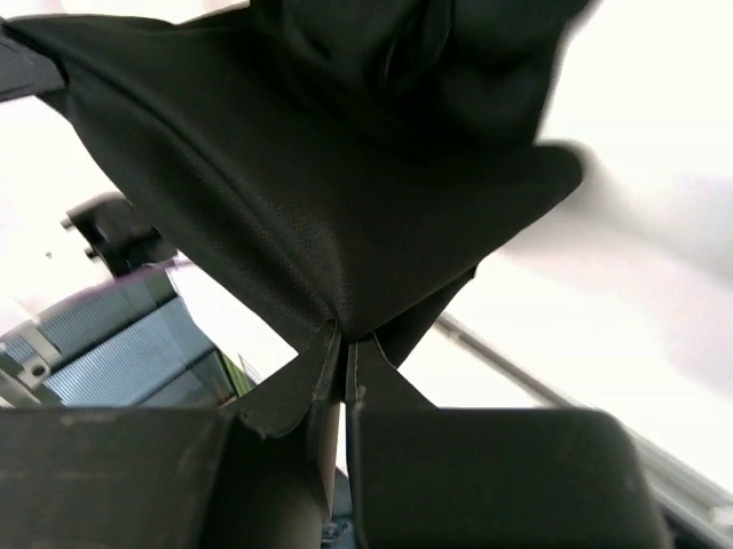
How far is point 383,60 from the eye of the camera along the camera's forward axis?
9.19 inches

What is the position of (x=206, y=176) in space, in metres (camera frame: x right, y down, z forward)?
(-0.064, -0.042, 0.177)

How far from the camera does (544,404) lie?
327mm

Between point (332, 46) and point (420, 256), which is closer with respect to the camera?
point (420, 256)

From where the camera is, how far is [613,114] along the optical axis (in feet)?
0.617

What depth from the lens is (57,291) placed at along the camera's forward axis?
47.5 cm

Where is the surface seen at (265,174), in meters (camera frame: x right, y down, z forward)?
(-0.038, -0.040, 0.165)

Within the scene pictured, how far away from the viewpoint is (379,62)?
9.25 inches

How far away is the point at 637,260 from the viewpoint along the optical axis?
0.216m

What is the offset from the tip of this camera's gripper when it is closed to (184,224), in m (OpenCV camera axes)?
(-0.065, -0.039, 0.025)

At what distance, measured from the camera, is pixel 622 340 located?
0.249 metres

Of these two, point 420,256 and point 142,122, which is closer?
point 420,256

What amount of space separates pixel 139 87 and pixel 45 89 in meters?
0.080

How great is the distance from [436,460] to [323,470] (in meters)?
0.068

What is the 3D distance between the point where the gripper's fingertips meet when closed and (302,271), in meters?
0.025

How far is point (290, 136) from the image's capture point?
0.191m

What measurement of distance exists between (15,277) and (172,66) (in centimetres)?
38.6

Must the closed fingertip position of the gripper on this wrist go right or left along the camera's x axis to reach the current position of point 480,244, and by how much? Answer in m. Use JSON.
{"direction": "right", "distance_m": 0.051}

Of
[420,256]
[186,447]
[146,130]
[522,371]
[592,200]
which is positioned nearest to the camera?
[186,447]

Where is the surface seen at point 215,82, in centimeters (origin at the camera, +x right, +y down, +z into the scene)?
(-6.8, -9.0, 20.1)

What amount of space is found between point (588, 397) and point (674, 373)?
0.215 ft

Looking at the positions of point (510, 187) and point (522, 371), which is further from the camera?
point (522, 371)

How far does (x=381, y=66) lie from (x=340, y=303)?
0.519 ft

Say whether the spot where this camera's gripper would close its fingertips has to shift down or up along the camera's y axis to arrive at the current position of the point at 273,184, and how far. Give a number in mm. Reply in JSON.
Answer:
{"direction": "up", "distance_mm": 52}

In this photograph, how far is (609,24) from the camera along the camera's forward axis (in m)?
0.172

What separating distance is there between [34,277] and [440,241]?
0.477 m

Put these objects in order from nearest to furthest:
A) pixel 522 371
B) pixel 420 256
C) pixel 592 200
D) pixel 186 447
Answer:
pixel 186 447
pixel 420 256
pixel 592 200
pixel 522 371
